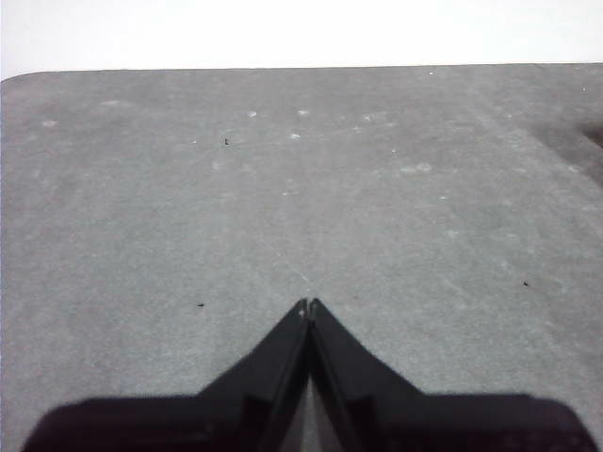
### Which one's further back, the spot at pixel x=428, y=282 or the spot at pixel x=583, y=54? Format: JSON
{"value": "spot at pixel x=583, y=54"}

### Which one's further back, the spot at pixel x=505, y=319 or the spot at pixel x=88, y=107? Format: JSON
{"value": "spot at pixel x=88, y=107"}

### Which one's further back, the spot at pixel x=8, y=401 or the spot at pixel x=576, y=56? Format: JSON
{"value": "spot at pixel x=576, y=56"}

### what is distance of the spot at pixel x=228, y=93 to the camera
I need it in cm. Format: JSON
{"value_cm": 61.3}

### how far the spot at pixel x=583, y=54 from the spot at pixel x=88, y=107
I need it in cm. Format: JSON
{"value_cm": 79.5}

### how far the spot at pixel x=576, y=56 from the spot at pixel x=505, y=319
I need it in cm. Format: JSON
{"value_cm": 67.9}

